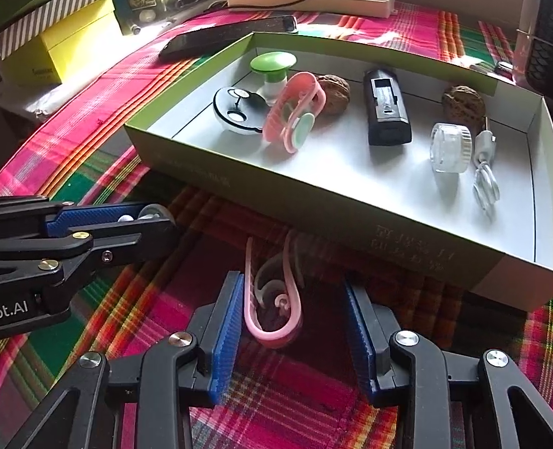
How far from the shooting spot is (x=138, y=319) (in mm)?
134

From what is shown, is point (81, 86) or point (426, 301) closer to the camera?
point (426, 301)

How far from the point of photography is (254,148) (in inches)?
7.41

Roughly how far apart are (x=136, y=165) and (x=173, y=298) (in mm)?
110

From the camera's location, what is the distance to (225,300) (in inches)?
3.98

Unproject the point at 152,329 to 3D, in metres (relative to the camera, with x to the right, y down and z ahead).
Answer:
(-0.058, 0.049, 0.130)

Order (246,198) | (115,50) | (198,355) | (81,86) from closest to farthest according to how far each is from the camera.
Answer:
(198,355) → (246,198) → (81,86) → (115,50)

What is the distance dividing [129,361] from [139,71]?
33.8 cm

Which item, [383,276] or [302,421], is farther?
[383,276]

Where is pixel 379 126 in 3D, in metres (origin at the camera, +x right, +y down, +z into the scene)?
(0.059, -0.056, 0.164)

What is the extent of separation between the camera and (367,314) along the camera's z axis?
91mm

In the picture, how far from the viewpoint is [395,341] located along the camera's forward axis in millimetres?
77

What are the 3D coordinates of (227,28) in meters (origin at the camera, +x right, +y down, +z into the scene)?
(-0.062, -0.236, 0.317)

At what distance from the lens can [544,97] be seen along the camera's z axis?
17.4cm

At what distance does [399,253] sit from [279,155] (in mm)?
94

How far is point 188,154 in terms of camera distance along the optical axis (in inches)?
5.82

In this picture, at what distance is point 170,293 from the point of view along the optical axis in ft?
0.46

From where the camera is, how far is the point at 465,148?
0.14 metres

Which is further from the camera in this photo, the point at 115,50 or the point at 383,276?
the point at 115,50

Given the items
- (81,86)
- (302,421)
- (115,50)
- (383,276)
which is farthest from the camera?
(115,50)

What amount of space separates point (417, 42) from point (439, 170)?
21.7 centimetres

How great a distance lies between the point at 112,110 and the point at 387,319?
0.29 meters

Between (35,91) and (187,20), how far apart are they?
0.30 meters
